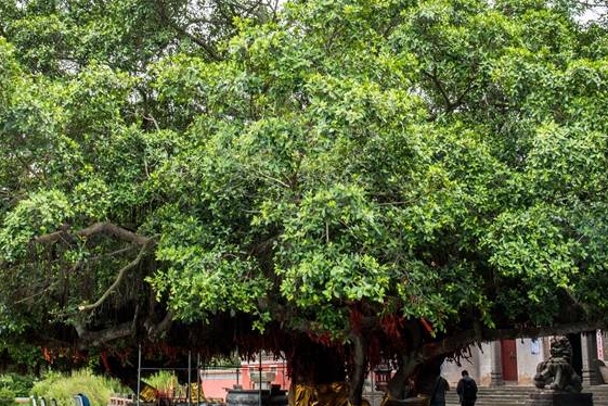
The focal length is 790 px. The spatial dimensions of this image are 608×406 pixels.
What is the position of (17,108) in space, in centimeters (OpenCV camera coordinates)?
(-283, -94, 774)

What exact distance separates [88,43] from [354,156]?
18.4ft

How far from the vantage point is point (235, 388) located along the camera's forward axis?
1109 inches

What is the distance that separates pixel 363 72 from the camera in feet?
27.2

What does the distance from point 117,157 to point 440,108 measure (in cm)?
424

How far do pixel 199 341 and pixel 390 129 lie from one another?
30.4 feet

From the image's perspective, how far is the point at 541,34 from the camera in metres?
10.3

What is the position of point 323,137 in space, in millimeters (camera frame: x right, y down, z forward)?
(179, -611, 7316)

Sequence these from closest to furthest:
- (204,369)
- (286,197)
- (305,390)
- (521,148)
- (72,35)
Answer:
(286,197) → (521,148) → (72,35) → (305,390) → (204,369)

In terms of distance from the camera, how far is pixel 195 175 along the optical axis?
8.09 metres

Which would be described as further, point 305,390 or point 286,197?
point 305,390

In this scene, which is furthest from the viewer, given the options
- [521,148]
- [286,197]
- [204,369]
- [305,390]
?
[204,369]

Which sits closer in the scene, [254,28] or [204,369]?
[254,28]

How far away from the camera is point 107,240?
9463 millimetres

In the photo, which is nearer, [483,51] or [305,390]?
[483,51]

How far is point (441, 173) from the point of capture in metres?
7.22

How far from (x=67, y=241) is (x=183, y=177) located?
1780 mm

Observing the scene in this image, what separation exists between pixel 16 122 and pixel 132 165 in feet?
4.46

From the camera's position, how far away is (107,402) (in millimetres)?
32063

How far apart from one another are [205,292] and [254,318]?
526 cm

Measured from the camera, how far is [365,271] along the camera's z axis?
708 centimetres

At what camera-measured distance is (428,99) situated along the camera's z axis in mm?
10325

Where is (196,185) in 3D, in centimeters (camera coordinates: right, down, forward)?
(-112, -19, 826)
